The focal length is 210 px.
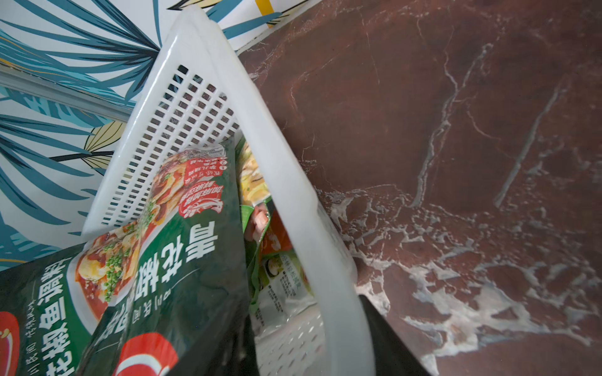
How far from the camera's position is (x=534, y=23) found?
0.399ft

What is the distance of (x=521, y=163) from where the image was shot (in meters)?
0.117

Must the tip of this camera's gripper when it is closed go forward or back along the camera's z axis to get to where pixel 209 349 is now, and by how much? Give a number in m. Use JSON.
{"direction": "back", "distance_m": 0.029}

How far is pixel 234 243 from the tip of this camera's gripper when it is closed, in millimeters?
55

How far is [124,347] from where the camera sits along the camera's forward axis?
133mm

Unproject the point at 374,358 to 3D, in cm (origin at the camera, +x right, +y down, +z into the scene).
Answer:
(2.4, 4.9, 6.4)

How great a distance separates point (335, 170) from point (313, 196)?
114 mm

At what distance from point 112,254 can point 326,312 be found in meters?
0.292

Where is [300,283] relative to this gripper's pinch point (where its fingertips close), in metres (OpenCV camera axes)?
(0.003, 0.021, 0.071)

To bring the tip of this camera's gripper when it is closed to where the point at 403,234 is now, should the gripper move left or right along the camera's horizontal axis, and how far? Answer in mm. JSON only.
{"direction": "right", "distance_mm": 75}

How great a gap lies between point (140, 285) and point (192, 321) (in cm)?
6.8

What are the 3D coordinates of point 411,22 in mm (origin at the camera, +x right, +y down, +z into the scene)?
(90, -118, 164)

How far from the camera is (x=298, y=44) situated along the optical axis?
0.236 meters

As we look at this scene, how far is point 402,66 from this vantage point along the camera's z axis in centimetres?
16.4

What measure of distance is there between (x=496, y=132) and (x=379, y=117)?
7.1cm

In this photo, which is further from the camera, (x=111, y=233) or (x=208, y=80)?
(x=111, y=233)

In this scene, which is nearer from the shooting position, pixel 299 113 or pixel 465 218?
pixel 465 218

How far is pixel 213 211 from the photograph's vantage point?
0.507ft

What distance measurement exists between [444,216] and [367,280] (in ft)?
0.220

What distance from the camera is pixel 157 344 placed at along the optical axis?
0.117 m

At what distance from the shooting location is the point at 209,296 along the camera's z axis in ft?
0.377

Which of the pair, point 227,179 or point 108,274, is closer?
point 227,179

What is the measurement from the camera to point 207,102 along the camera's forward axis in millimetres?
223

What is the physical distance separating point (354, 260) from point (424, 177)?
0.076 m

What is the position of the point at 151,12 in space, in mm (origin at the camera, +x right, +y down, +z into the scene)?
(-199, -222, 291)

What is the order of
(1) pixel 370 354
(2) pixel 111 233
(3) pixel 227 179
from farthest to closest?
1. (2) pixel 111 233
2. (3) pixel 227 179
3. (1) pixel 370 354

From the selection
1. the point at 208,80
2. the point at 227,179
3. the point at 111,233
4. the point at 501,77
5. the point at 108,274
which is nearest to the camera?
the point at 501,77
